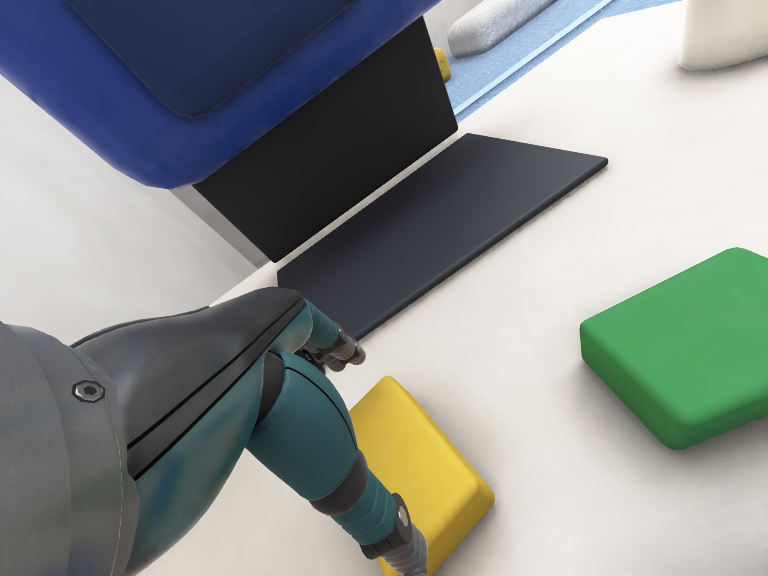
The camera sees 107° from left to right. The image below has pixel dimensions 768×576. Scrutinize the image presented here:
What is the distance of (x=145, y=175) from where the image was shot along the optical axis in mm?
334

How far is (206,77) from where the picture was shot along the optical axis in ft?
0.92

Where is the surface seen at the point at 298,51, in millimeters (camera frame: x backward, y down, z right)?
(-314, -262, -95)

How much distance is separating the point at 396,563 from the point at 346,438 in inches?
2.60

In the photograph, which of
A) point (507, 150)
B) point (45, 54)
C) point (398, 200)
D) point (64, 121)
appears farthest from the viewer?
point (398, 200)

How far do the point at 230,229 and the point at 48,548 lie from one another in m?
2.49

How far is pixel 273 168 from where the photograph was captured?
1.558 ft

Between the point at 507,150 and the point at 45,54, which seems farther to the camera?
the point at 507,150

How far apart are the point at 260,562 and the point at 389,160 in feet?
1.85

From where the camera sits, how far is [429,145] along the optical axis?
543 millimetres

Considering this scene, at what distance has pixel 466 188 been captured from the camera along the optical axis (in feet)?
1.34

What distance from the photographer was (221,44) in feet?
0.89

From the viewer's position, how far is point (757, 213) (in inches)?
8.51

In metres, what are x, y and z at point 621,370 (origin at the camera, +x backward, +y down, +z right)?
(-0.158, 0.046, 0.132)

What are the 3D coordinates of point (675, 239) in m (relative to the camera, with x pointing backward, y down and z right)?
(-0.233, -0.040, 0.240)

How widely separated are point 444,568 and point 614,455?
0.409 feet

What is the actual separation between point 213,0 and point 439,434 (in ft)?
1.33

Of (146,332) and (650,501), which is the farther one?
(650,501)

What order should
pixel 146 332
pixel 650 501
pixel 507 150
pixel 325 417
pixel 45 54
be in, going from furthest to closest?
pixel 507 150, pixel 45 54, pixel 650 501, pixel 325 417, pixel 146 332

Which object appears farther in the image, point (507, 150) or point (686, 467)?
point (507, 150)

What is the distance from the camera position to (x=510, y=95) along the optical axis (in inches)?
22.32

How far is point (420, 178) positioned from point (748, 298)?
424 millimetres

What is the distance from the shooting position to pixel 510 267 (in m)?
0.30
